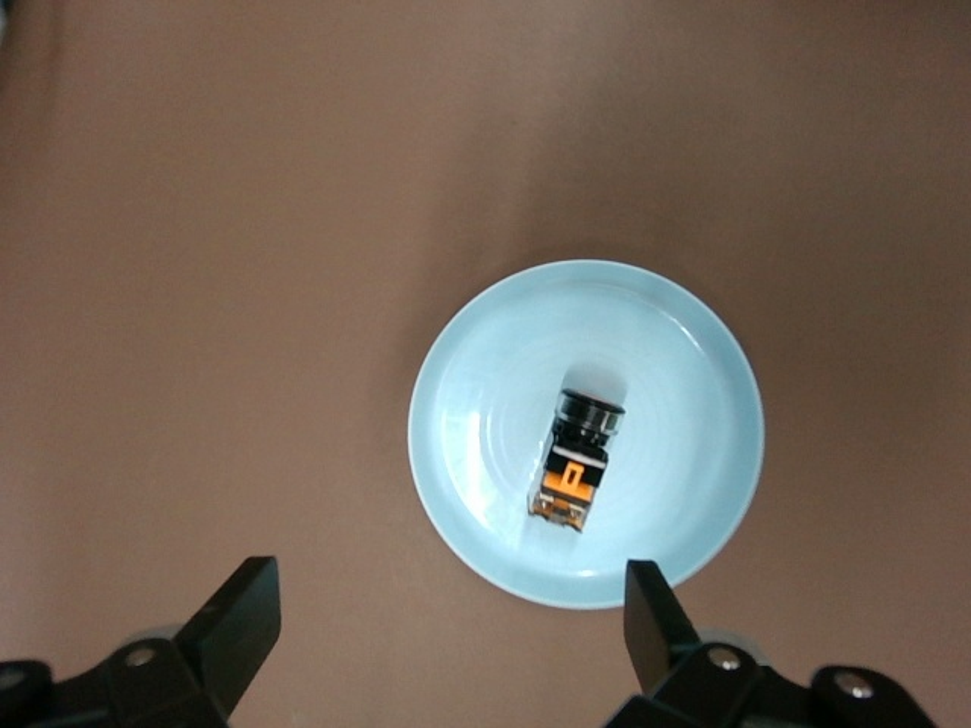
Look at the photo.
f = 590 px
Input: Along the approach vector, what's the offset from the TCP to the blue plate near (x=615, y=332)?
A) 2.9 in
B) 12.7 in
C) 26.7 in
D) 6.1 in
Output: D
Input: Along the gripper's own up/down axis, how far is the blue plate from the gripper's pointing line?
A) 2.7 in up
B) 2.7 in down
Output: A
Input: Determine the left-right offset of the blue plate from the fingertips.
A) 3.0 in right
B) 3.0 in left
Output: A
